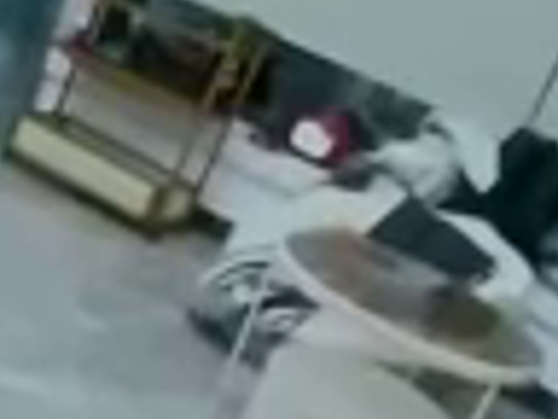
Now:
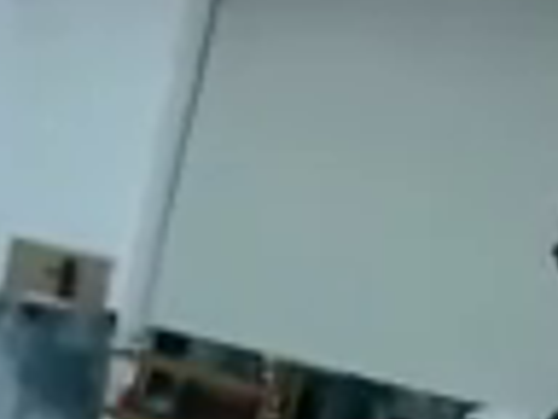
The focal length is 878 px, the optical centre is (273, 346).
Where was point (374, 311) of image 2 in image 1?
out of view
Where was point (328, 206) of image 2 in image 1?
out of view
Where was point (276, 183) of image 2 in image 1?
out of view
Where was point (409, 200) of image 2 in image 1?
out of view
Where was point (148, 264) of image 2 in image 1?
out of view
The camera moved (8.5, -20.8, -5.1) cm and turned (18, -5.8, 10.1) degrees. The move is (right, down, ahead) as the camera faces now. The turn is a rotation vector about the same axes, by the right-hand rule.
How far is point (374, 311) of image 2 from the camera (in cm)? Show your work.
Same point in image 1: out of view, so can't triangulate
Depth: about 328.6 cm
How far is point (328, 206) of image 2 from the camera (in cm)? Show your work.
Same point in image 1: out of view, so can't triangulate
Depth: about 336.7 cm
